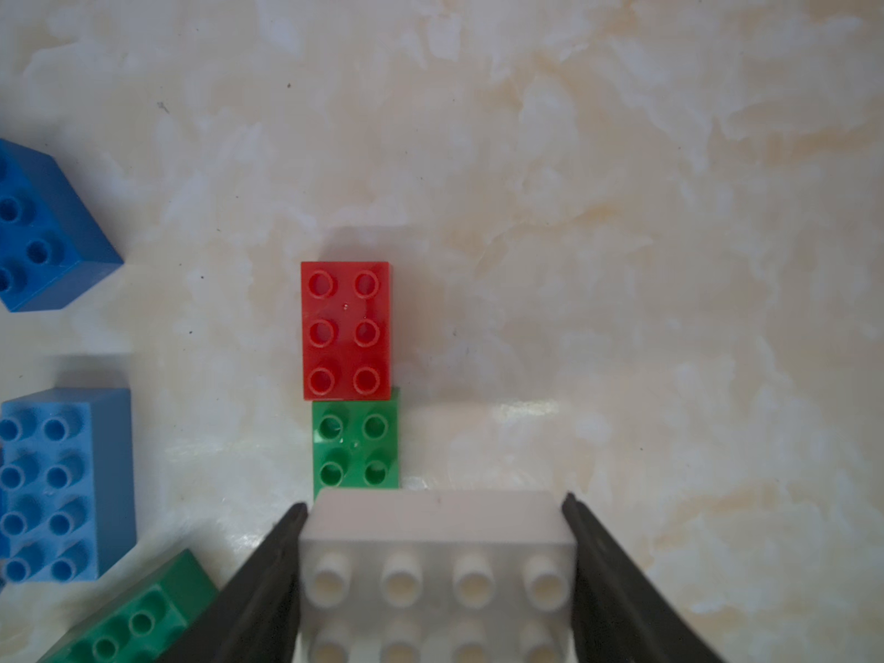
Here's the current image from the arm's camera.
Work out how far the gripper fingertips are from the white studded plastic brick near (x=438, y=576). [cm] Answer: 1.9
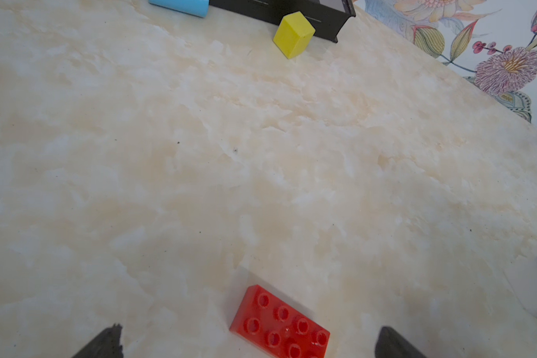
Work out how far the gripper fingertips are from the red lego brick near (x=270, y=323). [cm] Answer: 8.7
